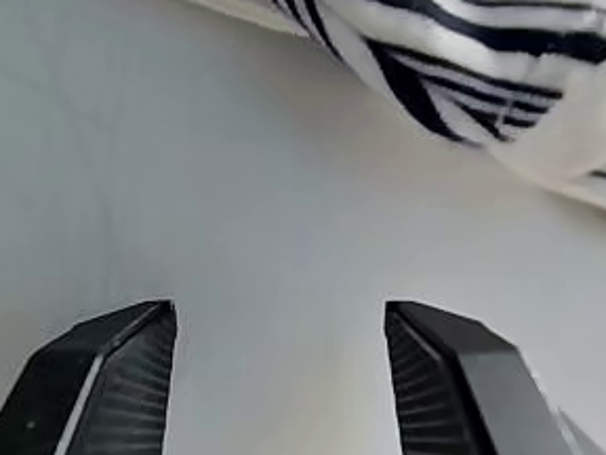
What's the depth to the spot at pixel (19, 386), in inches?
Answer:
The camera is 2.7 inches from the spot at pixel (19, 386).
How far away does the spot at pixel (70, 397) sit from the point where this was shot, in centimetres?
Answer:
Depth: 6.5 centimetres.
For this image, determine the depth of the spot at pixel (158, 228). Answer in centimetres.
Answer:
10.6 centimetres from the camera.
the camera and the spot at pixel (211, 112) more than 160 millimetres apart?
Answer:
No.
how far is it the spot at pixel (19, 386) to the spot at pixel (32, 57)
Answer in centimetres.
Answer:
~5.3 centimetres
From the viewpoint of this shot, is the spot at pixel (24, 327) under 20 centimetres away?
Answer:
Yes.
